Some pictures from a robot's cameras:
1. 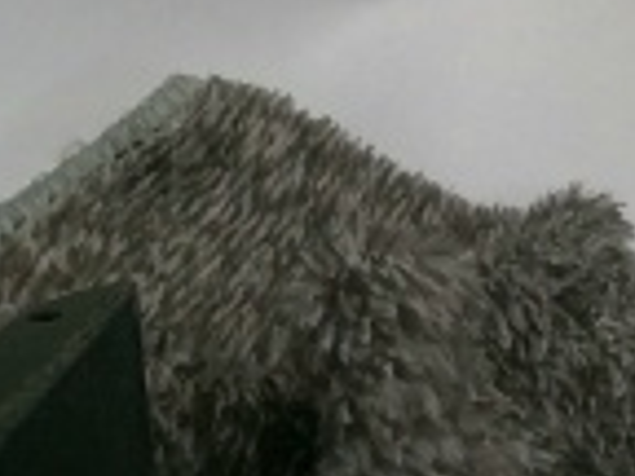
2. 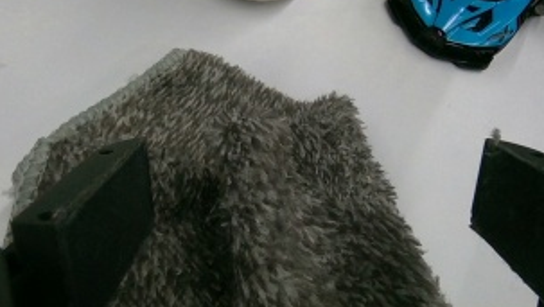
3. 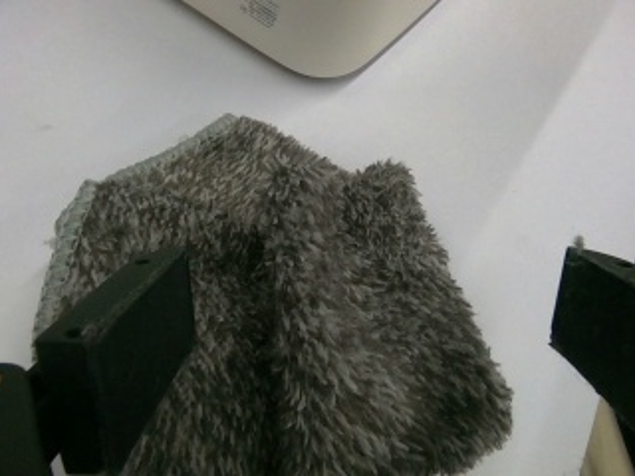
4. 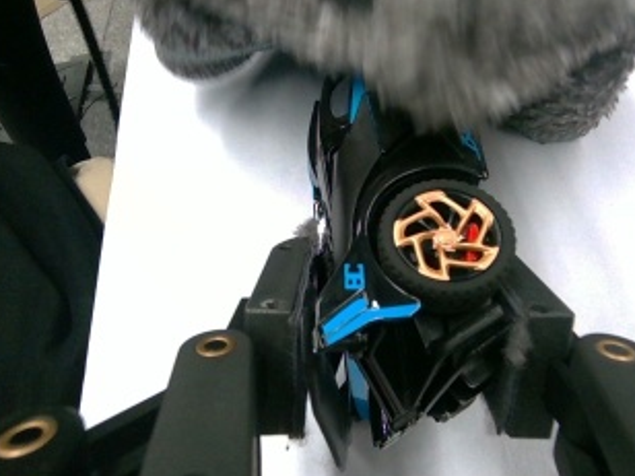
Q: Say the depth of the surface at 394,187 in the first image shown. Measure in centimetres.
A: Along the camera's viewing axis, the surface at 394,187 in the first image shown is 17.1 centimeters out.
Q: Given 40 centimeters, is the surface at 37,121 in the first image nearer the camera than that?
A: yes
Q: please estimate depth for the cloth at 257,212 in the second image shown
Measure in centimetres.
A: The scene depth at the cloth at 257,212 in the second image shown is 9.8 centimeters.
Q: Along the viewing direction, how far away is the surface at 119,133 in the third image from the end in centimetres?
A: The distance between the camera and the surface at 119,133 in the third image from the end comes out to 14.0 centimeters.
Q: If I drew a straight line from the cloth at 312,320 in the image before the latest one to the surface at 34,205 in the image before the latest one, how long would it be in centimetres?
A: The cloth at 312,320 in the image before the latest one and the surface at 34,205 in the image before the latest one sit about 13.6 centimeters from each other.
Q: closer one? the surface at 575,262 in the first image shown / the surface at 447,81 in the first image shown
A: Depth-wise, of the surface at 575,262 in the first image shown and the surface at 447,81 in the first image shown, the nearer is the surface at 575,262 in the first image shown.
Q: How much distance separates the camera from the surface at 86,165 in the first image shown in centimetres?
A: The estimated depth of the surface at 86,165 in the first image shown from the camera is 15.7 centimeters.
